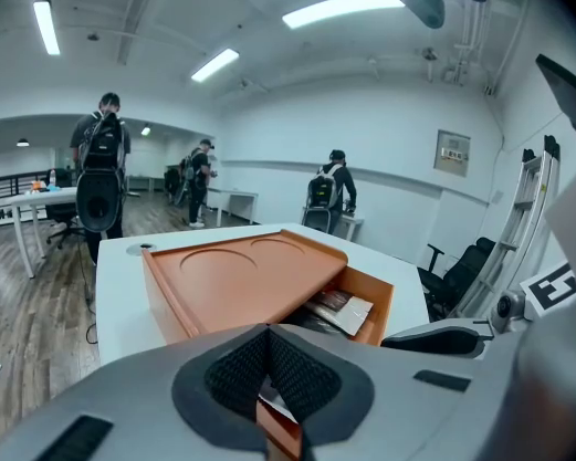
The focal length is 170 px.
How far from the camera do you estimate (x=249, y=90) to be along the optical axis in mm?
3172

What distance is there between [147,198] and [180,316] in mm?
6436

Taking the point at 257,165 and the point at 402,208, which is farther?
the point at 257,165

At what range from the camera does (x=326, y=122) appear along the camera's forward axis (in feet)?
8.676

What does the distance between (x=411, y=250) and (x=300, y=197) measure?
2069 millimetres

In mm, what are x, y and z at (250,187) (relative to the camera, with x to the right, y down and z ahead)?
(-881, -1042, 3879)

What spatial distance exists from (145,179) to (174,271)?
22.966ft

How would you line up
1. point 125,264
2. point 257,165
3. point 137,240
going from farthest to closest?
point 257,165, point 137,240, point 125,264

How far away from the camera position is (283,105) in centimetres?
304.1

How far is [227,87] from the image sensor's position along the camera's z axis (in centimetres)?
324.8

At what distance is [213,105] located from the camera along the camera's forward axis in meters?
3.730

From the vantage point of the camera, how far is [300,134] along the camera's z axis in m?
2.957

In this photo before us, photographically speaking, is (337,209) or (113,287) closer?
(113,287)

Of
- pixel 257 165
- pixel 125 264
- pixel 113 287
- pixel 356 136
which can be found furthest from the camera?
pixel 257 165

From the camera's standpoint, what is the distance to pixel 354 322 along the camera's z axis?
17.6 centimetres

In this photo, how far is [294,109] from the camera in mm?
2930

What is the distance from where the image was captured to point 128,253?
244 mm

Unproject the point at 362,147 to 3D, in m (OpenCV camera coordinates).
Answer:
(1.160, -1.282, 2.406)

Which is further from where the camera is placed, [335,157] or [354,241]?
[354,241]

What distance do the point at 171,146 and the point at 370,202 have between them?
21.422ft

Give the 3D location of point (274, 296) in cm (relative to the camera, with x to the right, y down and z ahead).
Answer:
(-1.1, 5.7, 13.6)

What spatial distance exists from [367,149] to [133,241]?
9.485 feet

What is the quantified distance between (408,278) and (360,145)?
8.378 feet
